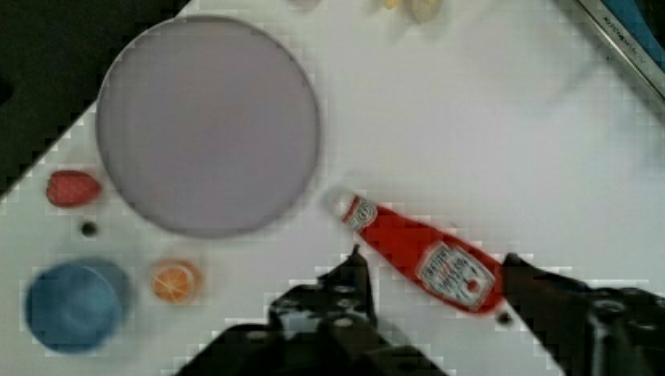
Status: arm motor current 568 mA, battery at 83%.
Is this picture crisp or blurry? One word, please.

Blurry

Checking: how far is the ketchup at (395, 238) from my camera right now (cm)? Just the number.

53.8

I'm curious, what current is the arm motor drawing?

The arm motor is drawing 568 mA.

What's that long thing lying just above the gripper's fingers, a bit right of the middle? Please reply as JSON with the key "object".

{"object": "red ketchup bottle"}

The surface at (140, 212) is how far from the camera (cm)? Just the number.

55.6

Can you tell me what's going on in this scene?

A black gripper is reaching over a white table set with a round grey plate, a ketchup bottle and a blue cup-like container. What look like a strawberry and a halved orange sit on the left, and a few other things are cut off along the top edge.

